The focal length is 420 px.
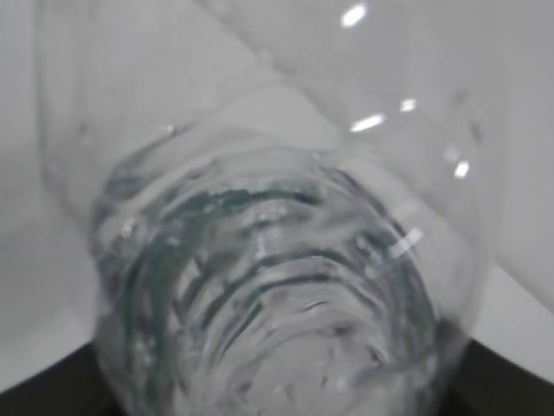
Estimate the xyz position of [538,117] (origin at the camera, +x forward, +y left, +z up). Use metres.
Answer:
(0.366, -0.222, 0.064)

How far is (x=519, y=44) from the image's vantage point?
1.139 feet

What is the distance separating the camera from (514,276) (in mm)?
462

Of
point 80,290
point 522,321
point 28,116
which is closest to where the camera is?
point 80,290

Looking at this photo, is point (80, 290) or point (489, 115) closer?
point (80, 290)

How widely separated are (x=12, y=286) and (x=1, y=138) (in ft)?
0.396

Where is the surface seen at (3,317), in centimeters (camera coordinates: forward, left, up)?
(24.6, 15.8, -7.2)

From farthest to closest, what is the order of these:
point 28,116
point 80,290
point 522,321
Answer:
point 522,321 > point 28,116 > point 80,290

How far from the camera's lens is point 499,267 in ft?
1.497

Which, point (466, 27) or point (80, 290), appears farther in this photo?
point (466, 27)

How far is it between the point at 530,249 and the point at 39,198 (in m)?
0.448

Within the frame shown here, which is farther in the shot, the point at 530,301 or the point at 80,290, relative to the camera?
the point at 530,301

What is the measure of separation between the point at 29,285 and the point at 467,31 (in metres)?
0.381

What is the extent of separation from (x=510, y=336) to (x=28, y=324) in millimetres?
395

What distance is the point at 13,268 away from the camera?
0.264 metres

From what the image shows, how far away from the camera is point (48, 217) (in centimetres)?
29.3

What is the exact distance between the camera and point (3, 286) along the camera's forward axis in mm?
256

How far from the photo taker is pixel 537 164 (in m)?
0.387

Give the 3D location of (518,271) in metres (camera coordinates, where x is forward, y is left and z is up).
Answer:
(0.458, -0.256, -0.085)

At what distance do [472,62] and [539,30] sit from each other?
0.176 feet

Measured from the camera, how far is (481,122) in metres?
0.390

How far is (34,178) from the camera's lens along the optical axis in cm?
30.6

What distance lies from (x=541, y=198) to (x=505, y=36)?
0.155 metres
